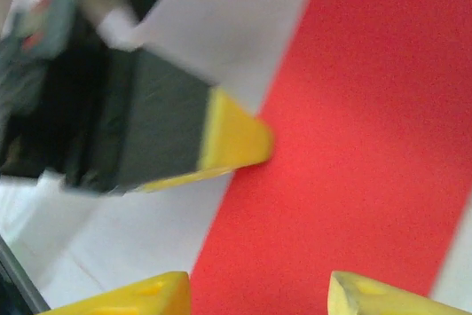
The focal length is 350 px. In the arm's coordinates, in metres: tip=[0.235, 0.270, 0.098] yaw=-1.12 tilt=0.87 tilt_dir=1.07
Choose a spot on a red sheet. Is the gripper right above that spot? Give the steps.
Red sheet: at (393, 89)
Going straight down, the gripper lands at: (364, 267)
Error right in the picture ~ 0.019 m
Error up in the picture ~ 0.086 m
Picture right, in the arm's axes = (cos(yaw), sin(yaw)) = (cos(-1.12), sin(-1.12)) = (0.436, -0.900)
Picture up, in the arm's axes = (-sin(yaw), cos(yaw)) = (0.900, 0.436)
Move = error right * picture right + error up * picture up = 0.019 * (0.436, -0.900) + 0.086 * (0.900, 0.436) = (0.086, 0.020) m
Target = tip + move = (0.235, 0.270) + (0.086, 0.020) = (0.321, 0.290) m
Length of the move = sqrt(0.086**2 + 0.020**2) = 0.088 m
Lined up (within 0.02 m)? 0.088 >= 0.02, so no
